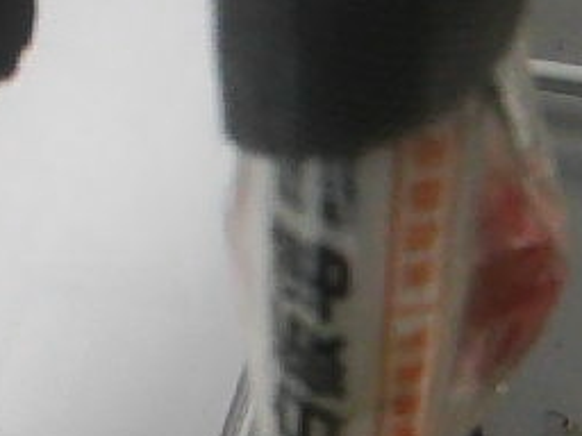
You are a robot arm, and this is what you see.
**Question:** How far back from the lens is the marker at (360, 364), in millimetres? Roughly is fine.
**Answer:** 86

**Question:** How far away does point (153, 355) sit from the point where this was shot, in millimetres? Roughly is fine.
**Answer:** 395

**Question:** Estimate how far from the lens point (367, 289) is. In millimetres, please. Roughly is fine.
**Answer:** 82

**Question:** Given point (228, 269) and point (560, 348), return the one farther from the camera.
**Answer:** point (560, 348)

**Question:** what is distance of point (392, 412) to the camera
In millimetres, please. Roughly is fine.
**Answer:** 89

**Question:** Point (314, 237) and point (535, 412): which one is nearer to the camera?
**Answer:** point (314, 237)

